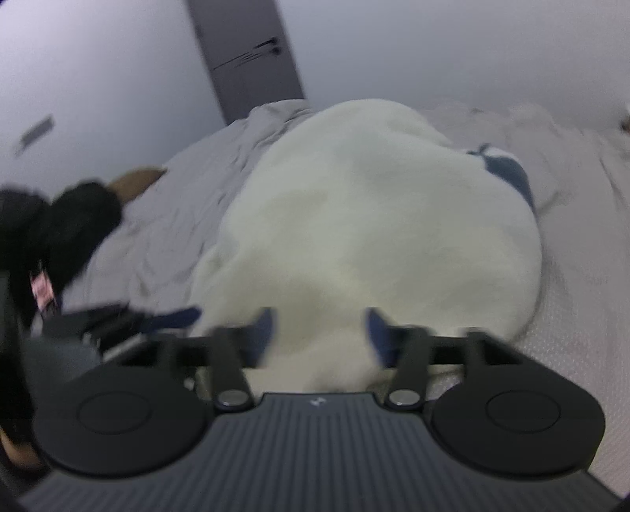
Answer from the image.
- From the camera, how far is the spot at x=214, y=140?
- about 1.006 m
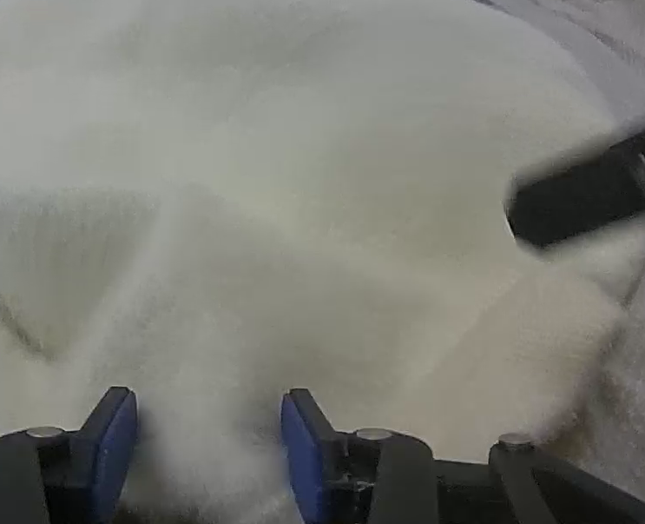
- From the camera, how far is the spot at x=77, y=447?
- about 0.104 m
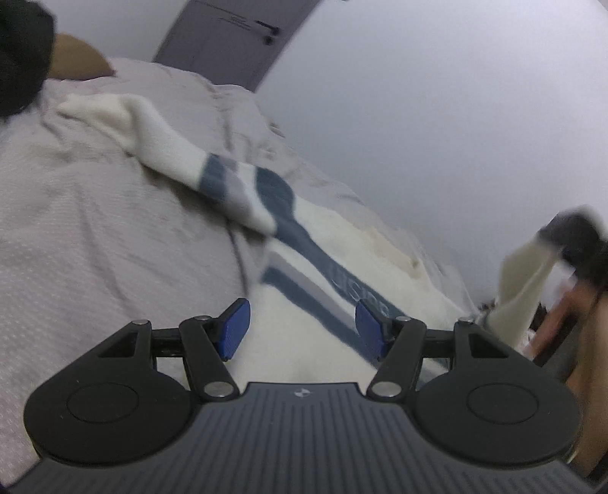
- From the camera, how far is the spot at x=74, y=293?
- about 0.153 m
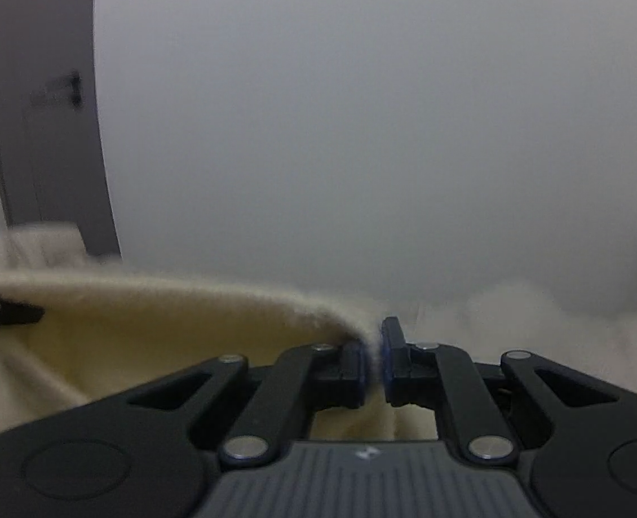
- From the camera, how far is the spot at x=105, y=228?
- about 1.275 m
